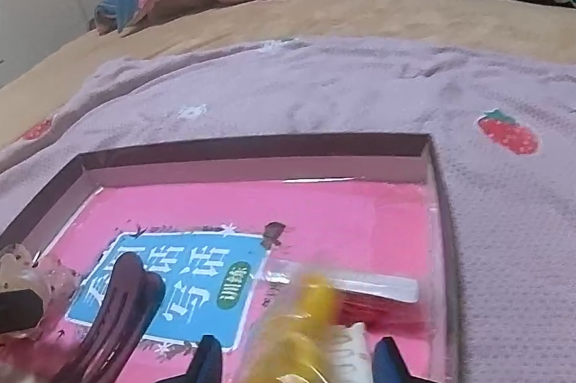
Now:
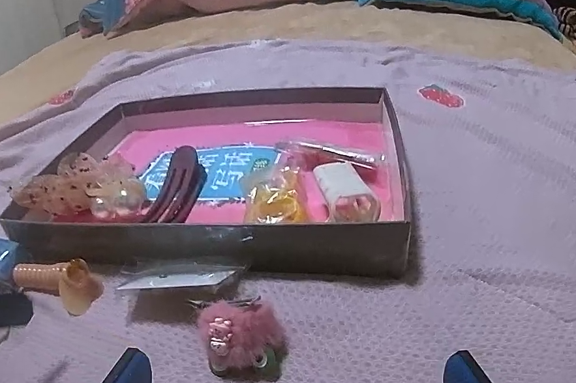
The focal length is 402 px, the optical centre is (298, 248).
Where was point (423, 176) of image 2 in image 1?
[484, 310]
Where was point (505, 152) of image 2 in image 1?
out of view
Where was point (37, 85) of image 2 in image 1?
[37, 99]
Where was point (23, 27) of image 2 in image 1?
[45, 24]
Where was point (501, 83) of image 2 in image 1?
out of view
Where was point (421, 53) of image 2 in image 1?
[475, 55]
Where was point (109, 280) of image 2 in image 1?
out of view
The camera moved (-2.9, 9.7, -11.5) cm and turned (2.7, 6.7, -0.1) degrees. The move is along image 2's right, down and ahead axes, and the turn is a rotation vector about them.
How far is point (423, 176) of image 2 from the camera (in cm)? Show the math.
Match in image 1: (484, 310)
Lens distortion: too large to triangulate
Depth ≈ 30.6 cm
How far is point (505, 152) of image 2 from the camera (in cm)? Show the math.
Match in image 1: out of view, so can't triangulate
Depth ≈ 32.3 cm
